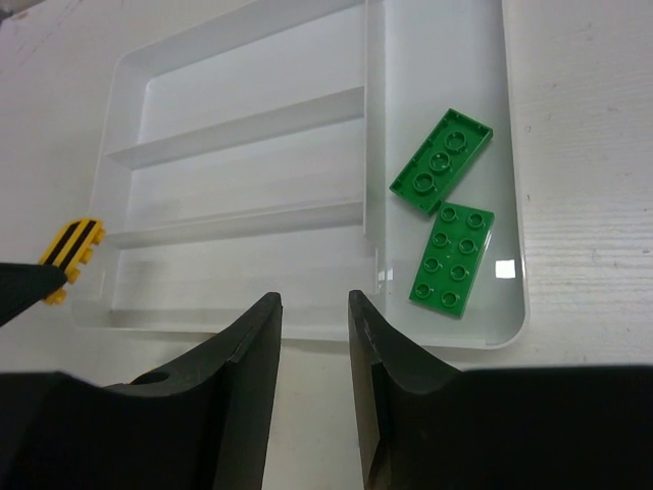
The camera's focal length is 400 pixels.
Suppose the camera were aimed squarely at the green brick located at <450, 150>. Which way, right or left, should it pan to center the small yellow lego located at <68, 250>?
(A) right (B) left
B
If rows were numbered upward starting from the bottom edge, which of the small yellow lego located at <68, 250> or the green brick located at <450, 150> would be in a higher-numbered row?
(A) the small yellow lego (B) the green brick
B
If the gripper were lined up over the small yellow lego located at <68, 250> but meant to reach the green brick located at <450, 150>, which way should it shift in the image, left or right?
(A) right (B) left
A
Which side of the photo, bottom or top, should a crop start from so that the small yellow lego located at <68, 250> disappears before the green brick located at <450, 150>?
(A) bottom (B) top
A
